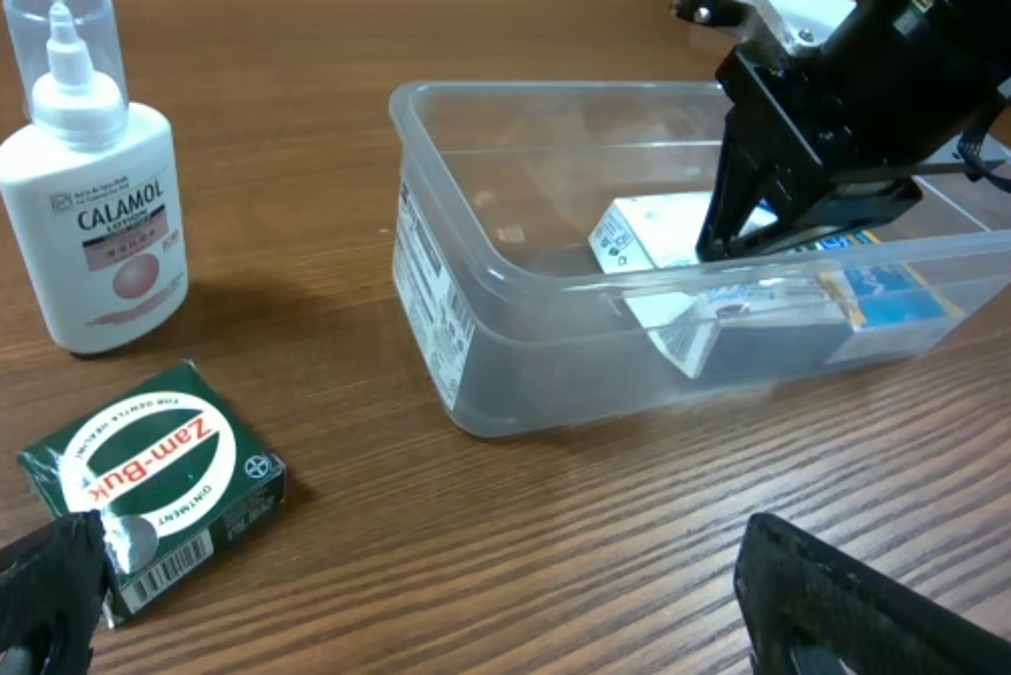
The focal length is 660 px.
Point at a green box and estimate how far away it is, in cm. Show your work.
Location: (158, 462)
Edge pixels: (115, 398), (204, 558)
Span in the image = √((204 − 115)² + (558 − 398)²) = 183 px
True span ≈ 6.4 cm
Depth = focal length × true span ÷ span in the image = 660 × 6.4 ÷ 183 = 23.1 cm
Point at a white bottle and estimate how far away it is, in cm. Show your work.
Location: (87, 180)
Edge pixels: (0, 189), (170, 132)
Span in the image = √((170 − 0)² + (189 − 132)²) = 179 px
True span ≈ 5.8 cm
Depth = focal length × true span ÷ span in the image = 660 × 5.8 ÷ 179 = 21.4 cm
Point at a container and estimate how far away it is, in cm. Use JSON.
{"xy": [526, 152], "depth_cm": 30.4}
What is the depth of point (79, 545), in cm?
8.8
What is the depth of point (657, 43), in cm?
63.6
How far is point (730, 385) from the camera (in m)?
0.31
